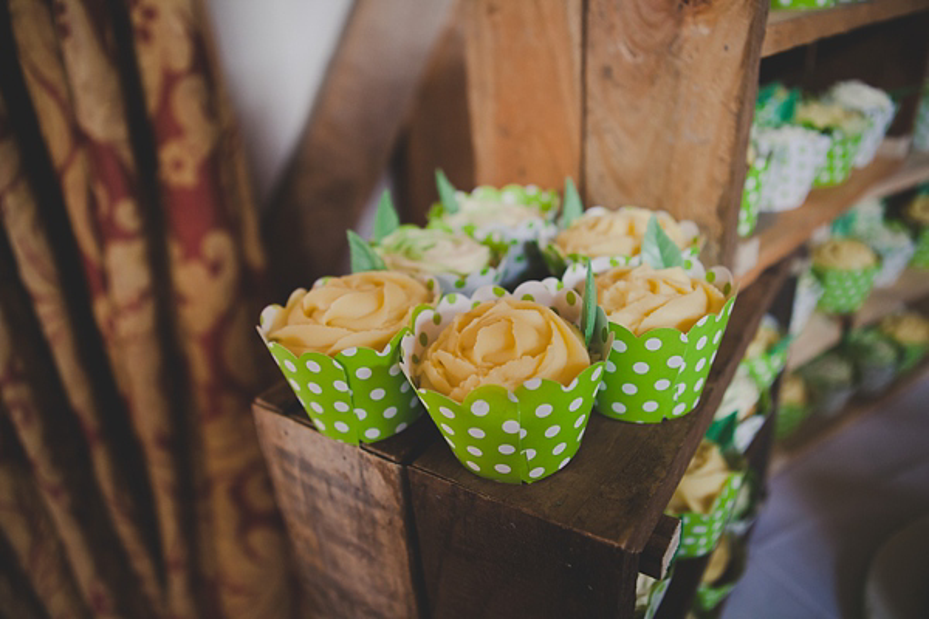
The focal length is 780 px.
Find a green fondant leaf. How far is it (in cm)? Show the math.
Position in the image: (589, 305)
Edge pixels: (587, 345), (589, 259)
Apparent size = √((589 - 587)² + (345 - 259)²) = 86 px
Real size ≈ 3.5 cm
Depth = focal length · real size / apparent size = 780 · 3.5 / 86 = 31.7 cm
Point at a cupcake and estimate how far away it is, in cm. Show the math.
Position in the image: (510, 375)
Edge pixels: (508, 293), (511, 482)
Apparent size = √((511 - 508)² + (482 - 293)²) = 189 px
Real size ≈ 7.2 cm
Depth = focal length · real size / apparent size = 780 · 7.2 / 189 = 29.7 cm
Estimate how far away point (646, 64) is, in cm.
41.0
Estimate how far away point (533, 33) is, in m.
0.46
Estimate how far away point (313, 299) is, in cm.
33.2
